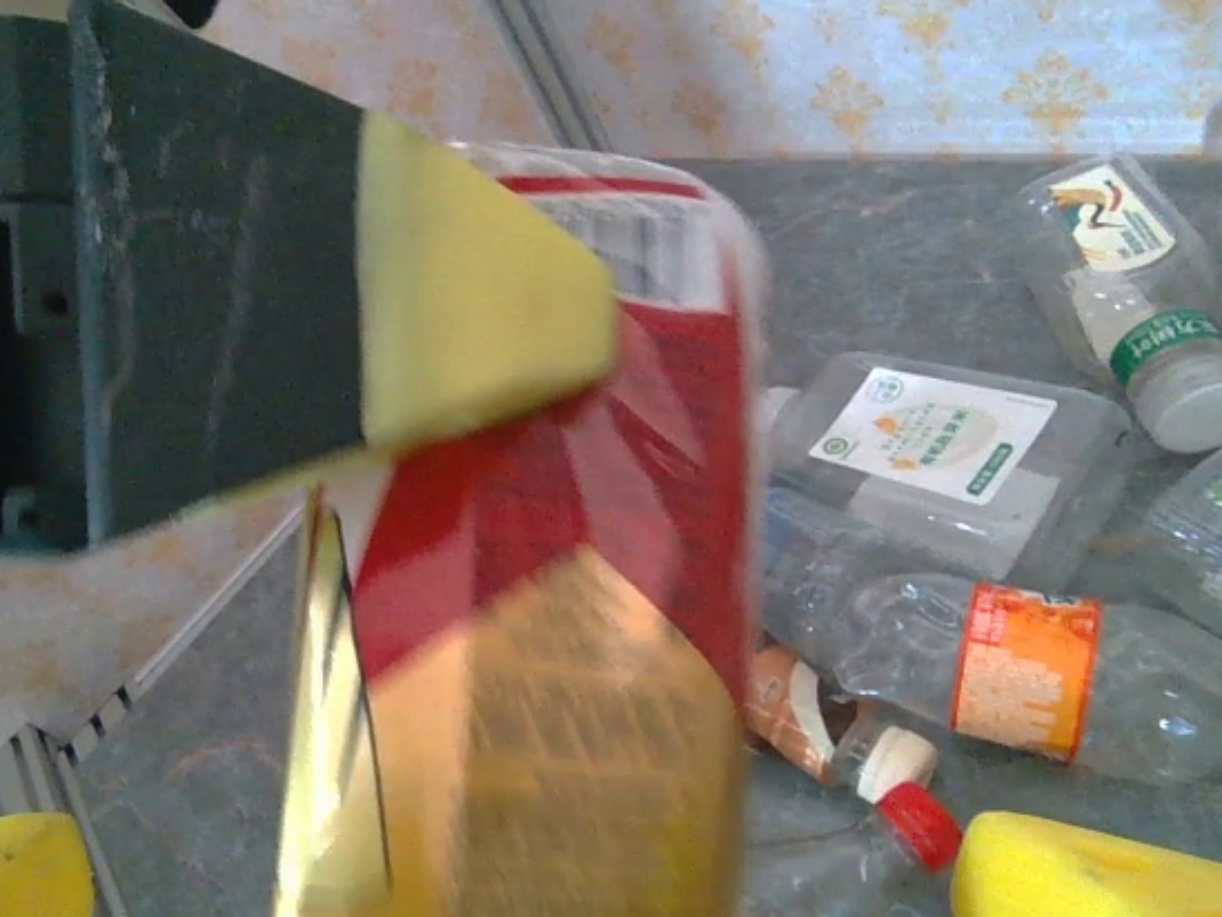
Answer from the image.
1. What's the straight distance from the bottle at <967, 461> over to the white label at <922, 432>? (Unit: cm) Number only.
2.7
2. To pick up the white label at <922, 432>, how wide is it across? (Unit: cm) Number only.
8.2
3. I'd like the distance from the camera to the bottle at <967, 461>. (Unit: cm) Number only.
36.7
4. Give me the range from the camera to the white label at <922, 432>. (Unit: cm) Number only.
38.9
